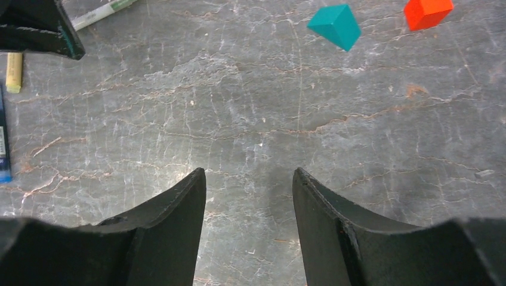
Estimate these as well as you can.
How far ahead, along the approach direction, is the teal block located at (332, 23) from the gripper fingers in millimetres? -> 148 mm
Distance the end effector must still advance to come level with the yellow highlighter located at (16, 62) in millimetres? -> 155 mm
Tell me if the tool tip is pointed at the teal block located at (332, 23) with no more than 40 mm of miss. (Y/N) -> N
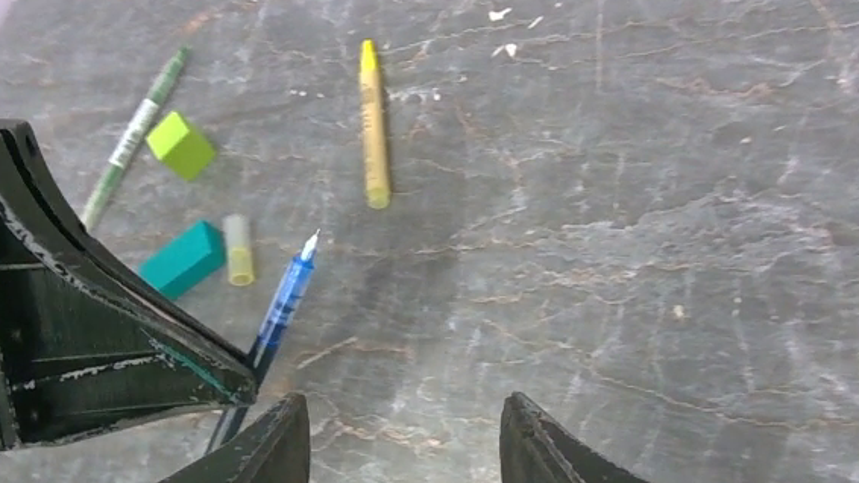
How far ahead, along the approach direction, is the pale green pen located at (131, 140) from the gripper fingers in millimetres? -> 283 mm
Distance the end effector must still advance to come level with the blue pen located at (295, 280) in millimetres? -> 82 mm
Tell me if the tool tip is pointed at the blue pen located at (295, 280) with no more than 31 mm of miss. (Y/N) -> N
